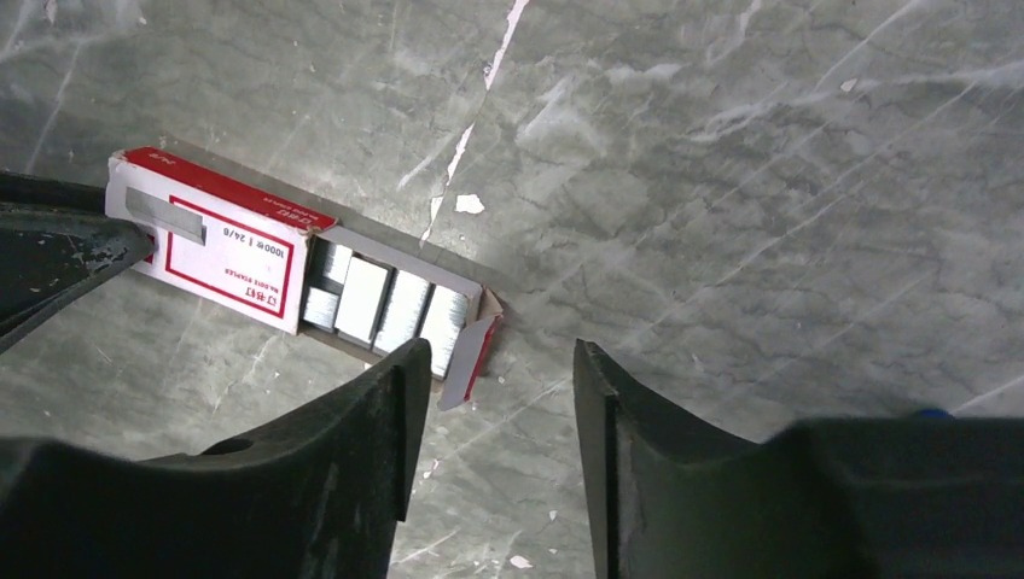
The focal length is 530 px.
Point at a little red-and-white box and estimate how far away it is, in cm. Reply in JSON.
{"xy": [228, 232], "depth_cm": 16.0}
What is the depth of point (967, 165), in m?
0.132
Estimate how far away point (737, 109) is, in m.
0.137
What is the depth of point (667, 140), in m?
0.143
